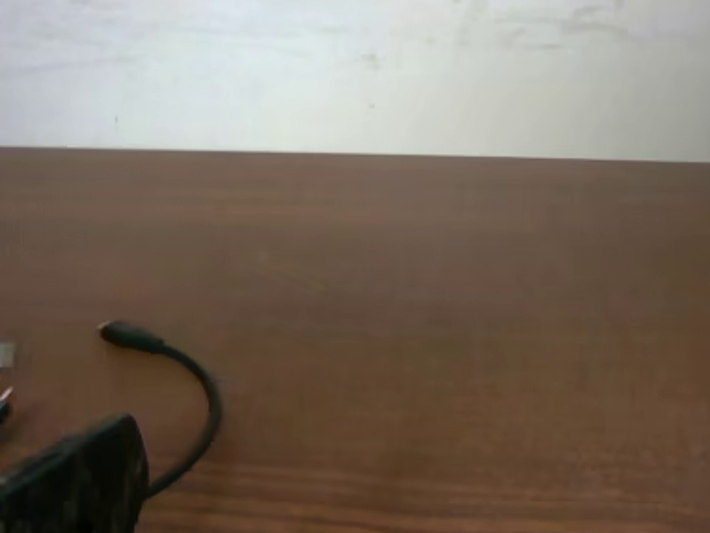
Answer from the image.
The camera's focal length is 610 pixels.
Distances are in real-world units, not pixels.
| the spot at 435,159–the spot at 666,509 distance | 42.3 cm. |
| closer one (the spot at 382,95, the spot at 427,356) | The spot at 427,356. |
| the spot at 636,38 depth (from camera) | 52.3 cm. |
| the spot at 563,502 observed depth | 27.4 cm. |
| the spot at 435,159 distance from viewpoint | 61.8 cm. |
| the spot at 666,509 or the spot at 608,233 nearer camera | The spot at 666,509. |
